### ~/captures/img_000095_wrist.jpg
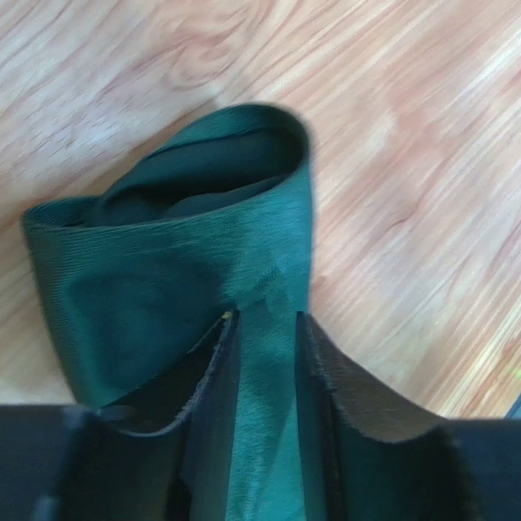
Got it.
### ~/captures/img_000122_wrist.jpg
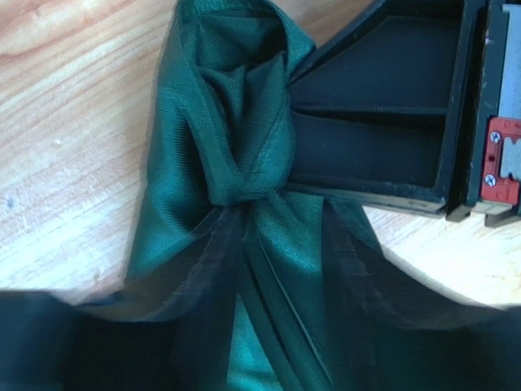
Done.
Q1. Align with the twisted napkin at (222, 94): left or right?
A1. Left

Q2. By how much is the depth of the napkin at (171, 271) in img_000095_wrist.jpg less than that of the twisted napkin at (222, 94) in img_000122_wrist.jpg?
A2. 32 millimeters

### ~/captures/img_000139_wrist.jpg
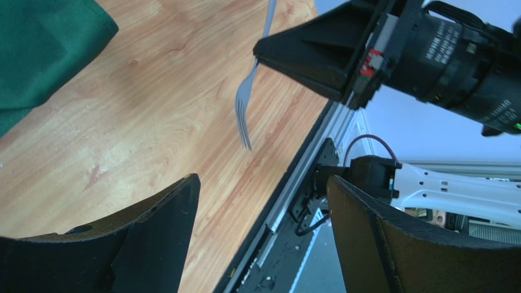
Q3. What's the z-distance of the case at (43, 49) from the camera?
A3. Roughly 189 millimeters

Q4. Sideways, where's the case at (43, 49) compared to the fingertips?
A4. Left 160 millimeters

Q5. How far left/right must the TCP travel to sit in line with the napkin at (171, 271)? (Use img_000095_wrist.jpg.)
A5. Left 25 millimeters

